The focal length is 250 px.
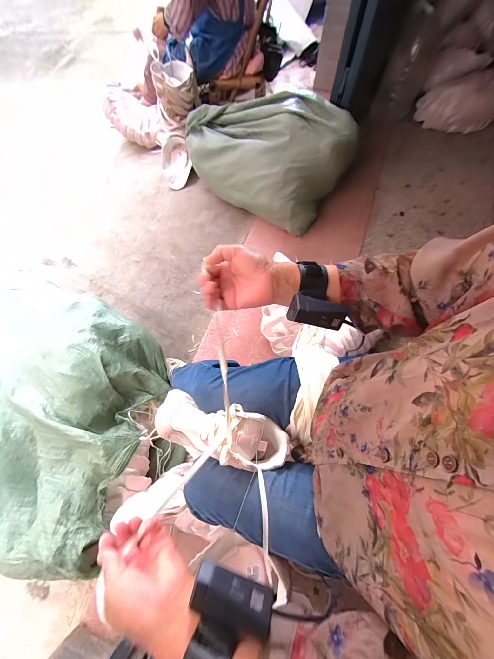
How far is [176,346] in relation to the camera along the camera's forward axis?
99.7 cm

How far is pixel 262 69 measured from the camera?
120.6 centimetres

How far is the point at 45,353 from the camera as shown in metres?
0.702

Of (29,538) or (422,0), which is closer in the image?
(29,538)

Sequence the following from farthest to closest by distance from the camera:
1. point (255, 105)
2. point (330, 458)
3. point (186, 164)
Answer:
point (186, 164), point (255, 105), point (330, 458)

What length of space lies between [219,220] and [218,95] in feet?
2.516

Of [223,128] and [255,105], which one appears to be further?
[223,128]

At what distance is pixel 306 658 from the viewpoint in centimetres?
20.5

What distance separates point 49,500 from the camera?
2.087 feet

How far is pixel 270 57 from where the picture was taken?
3.989ft

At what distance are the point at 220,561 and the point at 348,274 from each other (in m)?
0.510

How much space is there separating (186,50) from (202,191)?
1.881 feet

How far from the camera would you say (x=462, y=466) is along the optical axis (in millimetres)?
176

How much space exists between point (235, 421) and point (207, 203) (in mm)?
1230

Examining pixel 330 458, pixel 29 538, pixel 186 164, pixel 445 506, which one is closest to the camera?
pixel 445 506

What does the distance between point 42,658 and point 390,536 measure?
44.28 inches

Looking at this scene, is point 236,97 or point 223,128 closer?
point 223,128

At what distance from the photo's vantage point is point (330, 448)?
34.8 centimetres

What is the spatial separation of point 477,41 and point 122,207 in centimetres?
226.9

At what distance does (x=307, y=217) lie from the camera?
108.6 cm

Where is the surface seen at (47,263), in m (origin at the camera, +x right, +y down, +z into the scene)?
(-1.010, -0.332, 1.252)

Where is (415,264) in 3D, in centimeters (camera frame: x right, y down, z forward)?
(18.9, -7.3, 27.9)

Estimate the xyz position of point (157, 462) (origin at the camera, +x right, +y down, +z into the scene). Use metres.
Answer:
(-0.290, 0.430, 0.800)
